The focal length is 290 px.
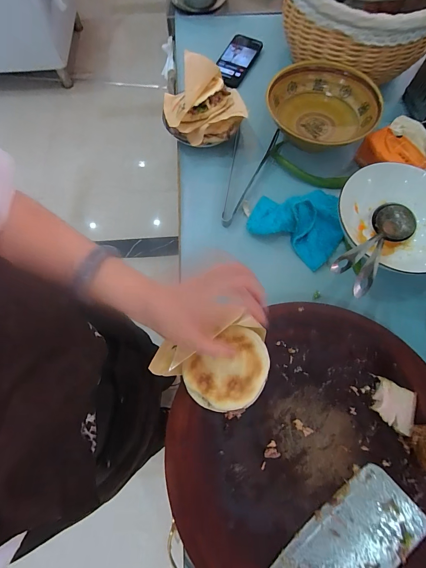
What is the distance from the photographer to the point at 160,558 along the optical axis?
3.493ft

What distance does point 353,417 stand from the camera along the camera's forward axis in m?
0.391

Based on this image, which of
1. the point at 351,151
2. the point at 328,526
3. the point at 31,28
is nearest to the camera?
the point at 328,526

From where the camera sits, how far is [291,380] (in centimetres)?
40.8

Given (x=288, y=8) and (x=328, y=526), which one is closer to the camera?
(x=328, y=526)

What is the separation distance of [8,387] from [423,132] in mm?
691

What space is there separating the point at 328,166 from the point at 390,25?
24.5 cm

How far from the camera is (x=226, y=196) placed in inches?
21.91

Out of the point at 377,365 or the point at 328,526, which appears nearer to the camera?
the point at 328,526

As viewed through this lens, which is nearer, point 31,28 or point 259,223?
point 259,223

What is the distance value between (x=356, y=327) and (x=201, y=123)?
453mm

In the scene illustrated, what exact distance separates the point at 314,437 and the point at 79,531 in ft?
4.184

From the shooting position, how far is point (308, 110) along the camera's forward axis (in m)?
0.601

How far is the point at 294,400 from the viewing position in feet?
1.311

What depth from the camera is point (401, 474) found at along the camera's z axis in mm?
367

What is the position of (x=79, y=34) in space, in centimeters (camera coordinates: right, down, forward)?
(-97.2, -181.2, 213.5)

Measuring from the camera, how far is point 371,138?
547mm

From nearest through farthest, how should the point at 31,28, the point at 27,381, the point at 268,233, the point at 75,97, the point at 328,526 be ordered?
1. the point at 27,381
2. the point at 328,526
3. the point at 268,233
4. the point at 31,28
5. the point at 75,97

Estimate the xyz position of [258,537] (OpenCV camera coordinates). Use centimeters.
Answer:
(5.4, 29.9, 34.7)

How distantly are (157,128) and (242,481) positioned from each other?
2.001m

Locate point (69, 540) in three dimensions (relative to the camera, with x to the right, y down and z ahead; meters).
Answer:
(-0.553, 0.988, 1.139)

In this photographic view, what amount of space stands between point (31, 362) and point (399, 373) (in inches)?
17.31

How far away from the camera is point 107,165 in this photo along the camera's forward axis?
1862mm
